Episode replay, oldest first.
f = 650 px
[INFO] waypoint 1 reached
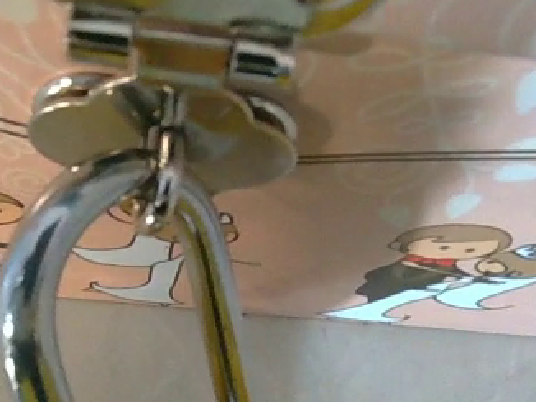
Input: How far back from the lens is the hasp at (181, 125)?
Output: 5.7 cm
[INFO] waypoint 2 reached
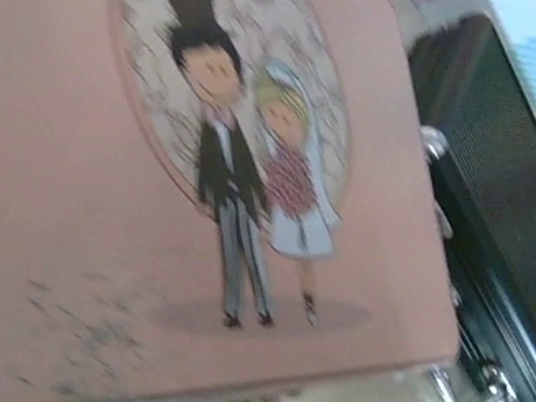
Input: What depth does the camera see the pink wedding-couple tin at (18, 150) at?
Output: 14.0 cm
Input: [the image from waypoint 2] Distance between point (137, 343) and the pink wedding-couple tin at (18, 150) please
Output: 5.3 cm
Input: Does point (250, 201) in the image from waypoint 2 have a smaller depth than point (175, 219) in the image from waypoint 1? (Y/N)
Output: N
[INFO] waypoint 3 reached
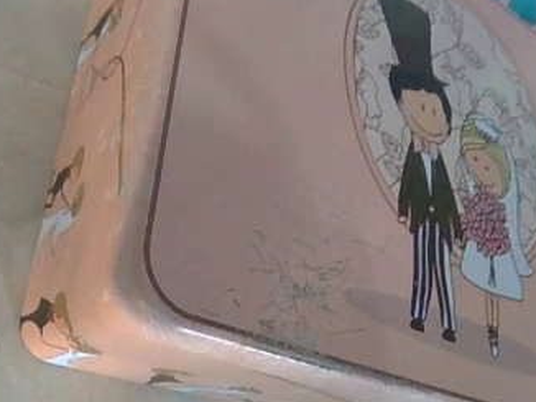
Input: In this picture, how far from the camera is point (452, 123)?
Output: 23.8 cm
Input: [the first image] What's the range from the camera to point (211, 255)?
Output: 6.6 cm
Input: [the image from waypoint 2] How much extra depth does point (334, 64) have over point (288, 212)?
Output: 5.0 cm
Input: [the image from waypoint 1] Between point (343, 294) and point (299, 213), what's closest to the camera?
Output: point (299, 213)
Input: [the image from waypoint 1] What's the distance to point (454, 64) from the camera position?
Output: 5.6 cm
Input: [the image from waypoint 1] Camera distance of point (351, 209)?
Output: 7.7 cm
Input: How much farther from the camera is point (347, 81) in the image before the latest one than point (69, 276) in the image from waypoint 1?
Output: 17.7 cm
